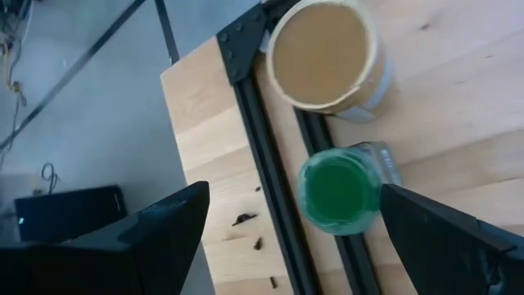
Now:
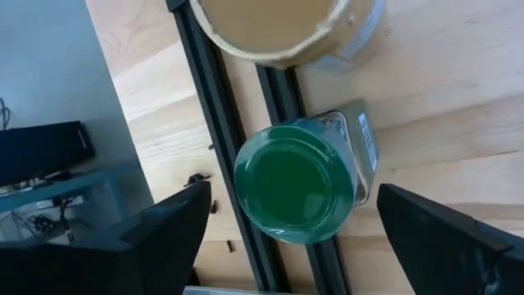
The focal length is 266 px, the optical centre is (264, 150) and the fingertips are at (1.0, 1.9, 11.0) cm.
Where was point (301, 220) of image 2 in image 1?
[347, 216]
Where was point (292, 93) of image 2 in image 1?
[326, 138]
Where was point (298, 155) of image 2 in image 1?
[341, 167]
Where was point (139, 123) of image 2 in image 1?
[194, 172]
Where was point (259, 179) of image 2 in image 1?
[314, 188]
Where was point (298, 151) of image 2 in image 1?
[341, 164]
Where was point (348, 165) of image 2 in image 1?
[378, 173]
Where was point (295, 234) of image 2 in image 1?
[343, 228]
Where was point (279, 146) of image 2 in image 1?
[326, 162]
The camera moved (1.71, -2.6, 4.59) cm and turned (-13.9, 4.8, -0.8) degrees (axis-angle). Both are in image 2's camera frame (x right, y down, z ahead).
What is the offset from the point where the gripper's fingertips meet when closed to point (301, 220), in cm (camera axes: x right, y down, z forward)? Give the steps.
In image 1: (347, 216)
Lens distortion: small
Corrected for the turn = (347, 216) rotated by (13.9, -4.8, 0.8) degrees = (321, 150)
Disparity in y = 150 - 220 = -70 px
Pixels from centre = 150 - 150 = 0 px
Depth = (focal length × move down - pixels from centre × move ahead) / disparity = (266 × (-2.6) - 0 × 4.59) / (-70) = (-691.6 - 0) / (-70) = -691.6 / (-70) = 9.9 cm
Right of the camera = (x - centre x) × depth / focal length = (301 - 264) × 9.9 / 266 = 1.4 cm
Down from the camera = (y - centre y) × depth / focal length = (220 - 150) × 9.9 / 266 = 2.6 cm
From the fingertips = (right, down, depth) - fingertips = (1.4, 2.6, 9.9) - (1.0, 1.9, 11.0) = (0.4, 0.7, -1.1) cm
Between the fingers? yes
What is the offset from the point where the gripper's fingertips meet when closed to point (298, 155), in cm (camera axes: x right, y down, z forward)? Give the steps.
In image 1: (341, 167)
Lens distortion: small
Corrected for the turn = (341, 167) rotated by (13.9, -4.8, 0.8) degrees = (318, 103)
Disparity in y = 103 - 155 = -52 px
Pixels from centre = 103 - 150 = -47 px
Depth = (focal length × move down - pixels from centre × move ahead) / disparity = (266 × (-2.6) - (-47) × 4.59) / (-52) = (-691.6 - (-215.73)) / (-52) = -475.87 / (-52) = 9.2 cm
Right of the camera = (x - centre x) × depth / focal length = (298 - 264) × 9.2 / 266 = 1.2 cm
Down from the camera = (y - centre y) × depth / focal length = (155 - 150) × 9.2 / 266 = 0.2 cm
From the fingertips = (right, down, depth) - fingertips = (1.2, 0.2, 9.2) - (1.0, 1.9, 11.0) = (0.2, -1.7, -1.8) cm
Between the fingers? no
